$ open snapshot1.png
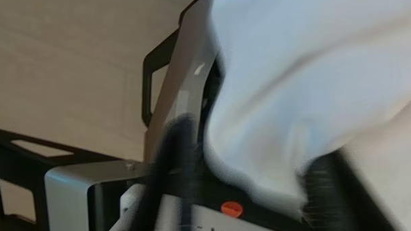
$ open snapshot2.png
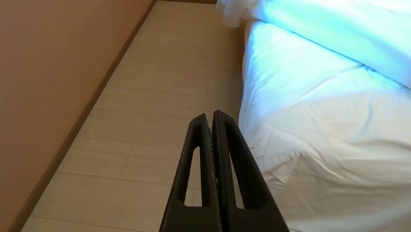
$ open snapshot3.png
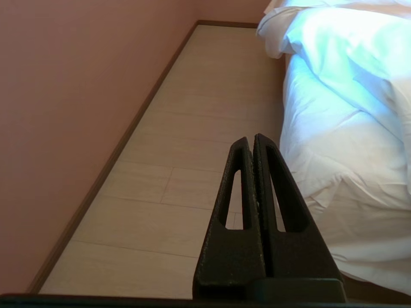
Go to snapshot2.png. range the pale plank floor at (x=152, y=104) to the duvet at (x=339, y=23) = 92.5 cm
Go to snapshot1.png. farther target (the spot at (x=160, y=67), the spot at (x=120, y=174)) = the spot at (x=160, y=67)
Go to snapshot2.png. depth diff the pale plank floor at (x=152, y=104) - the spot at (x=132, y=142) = 19.9 cm
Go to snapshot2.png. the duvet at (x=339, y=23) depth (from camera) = 65.4 cm
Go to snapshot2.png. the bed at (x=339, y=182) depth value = 49.0 cm
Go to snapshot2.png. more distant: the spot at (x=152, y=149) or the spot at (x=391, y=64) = the spot at (x=152, y=149)
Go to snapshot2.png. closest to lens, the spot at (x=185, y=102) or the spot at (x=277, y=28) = the spot at (x=277, y=28)
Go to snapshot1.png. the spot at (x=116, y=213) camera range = 45.6 cm
